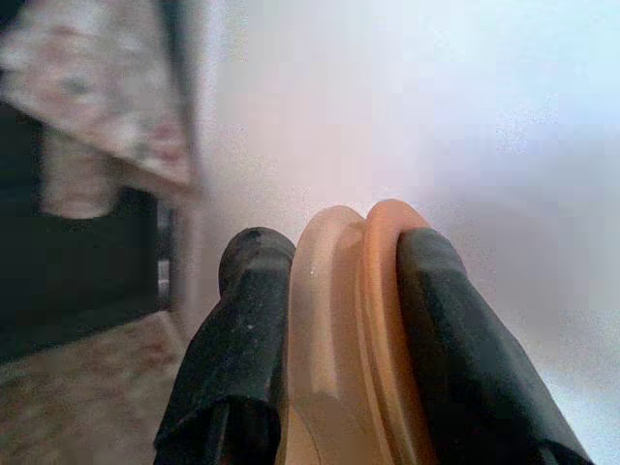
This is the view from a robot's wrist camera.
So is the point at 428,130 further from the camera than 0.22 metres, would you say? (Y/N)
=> Y
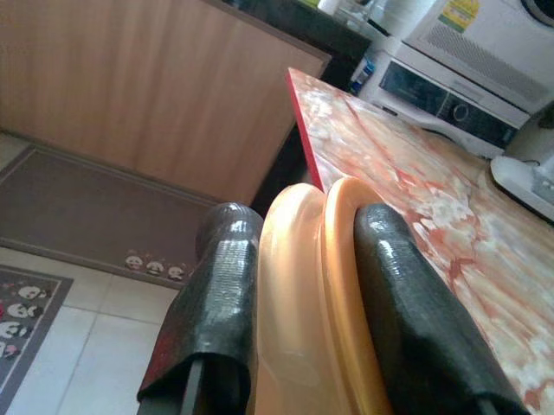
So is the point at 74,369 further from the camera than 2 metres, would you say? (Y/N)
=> N
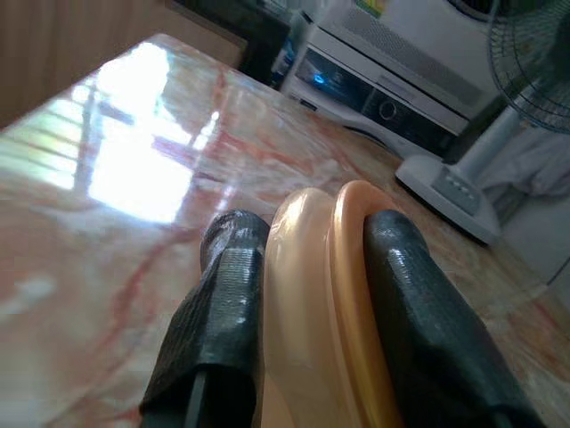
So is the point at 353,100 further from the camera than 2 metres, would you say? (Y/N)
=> N
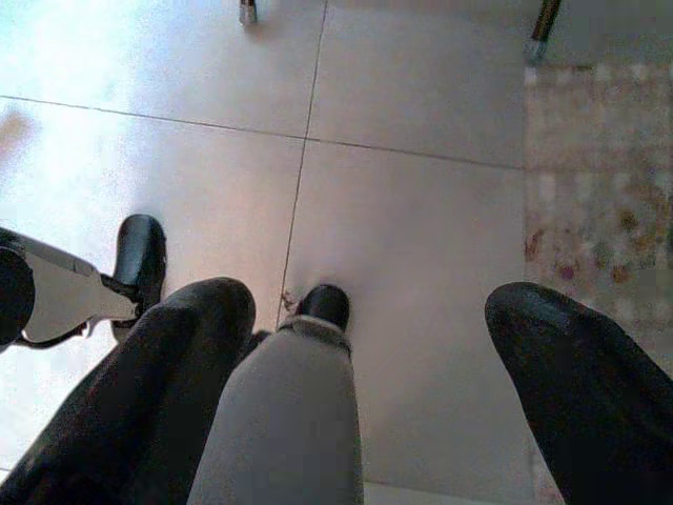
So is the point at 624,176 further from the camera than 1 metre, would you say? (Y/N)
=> N
